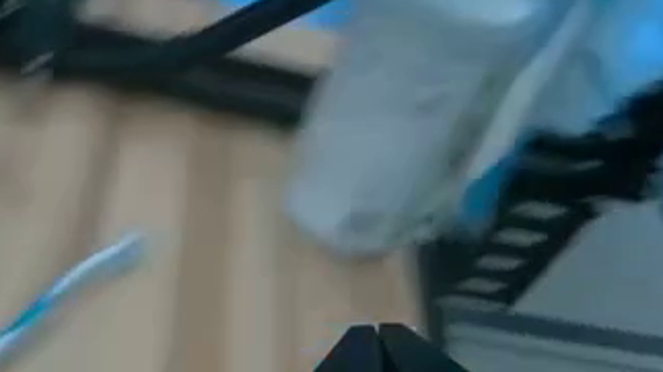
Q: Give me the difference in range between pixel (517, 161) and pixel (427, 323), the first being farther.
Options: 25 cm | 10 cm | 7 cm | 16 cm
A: 16 cm
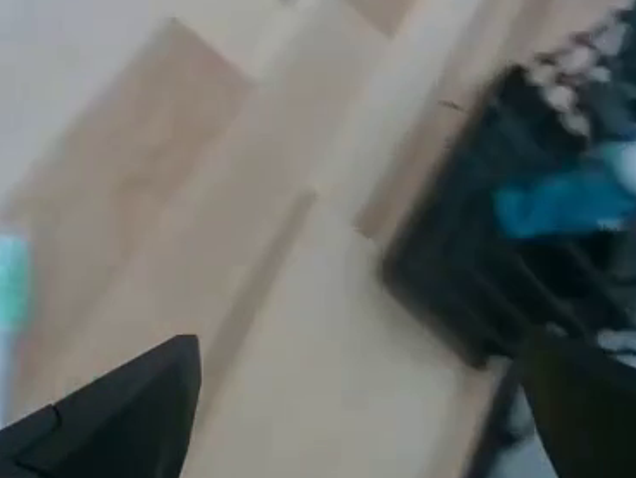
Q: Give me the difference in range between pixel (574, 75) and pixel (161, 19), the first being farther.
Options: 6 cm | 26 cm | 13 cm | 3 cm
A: 13 cm
